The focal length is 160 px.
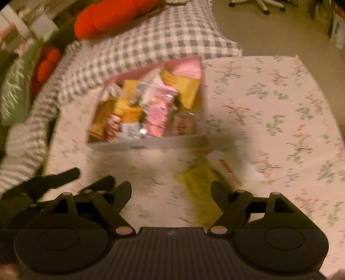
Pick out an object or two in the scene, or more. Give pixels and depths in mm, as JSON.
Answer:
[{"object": "desk", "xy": [280, 112], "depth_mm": 251}, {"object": "white packet", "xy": [228, 165], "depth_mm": 237}, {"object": "yellow packet", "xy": [201, 189], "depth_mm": 224}]

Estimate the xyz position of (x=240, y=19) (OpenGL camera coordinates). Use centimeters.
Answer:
(56.2, 103.0, -90.4)

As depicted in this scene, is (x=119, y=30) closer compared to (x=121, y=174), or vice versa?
(x=121, y=174)

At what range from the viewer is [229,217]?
0.209 feet

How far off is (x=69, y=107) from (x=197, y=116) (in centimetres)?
43.6

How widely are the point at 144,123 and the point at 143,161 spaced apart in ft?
0.24

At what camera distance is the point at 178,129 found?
27.3cm

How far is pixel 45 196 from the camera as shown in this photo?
35.0 cm

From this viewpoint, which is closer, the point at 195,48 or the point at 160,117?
the point at 160,117

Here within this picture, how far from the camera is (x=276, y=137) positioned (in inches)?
9.37

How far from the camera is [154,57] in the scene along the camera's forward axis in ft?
1.19

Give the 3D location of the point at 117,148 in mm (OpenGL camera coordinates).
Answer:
(-106, -3, -305)

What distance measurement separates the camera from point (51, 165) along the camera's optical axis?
38.5cm

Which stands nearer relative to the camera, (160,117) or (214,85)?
(160,117)

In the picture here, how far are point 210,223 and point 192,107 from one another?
203mm

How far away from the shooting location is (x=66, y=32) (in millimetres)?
522

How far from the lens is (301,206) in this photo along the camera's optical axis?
0.597ft

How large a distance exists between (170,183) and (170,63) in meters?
0.26
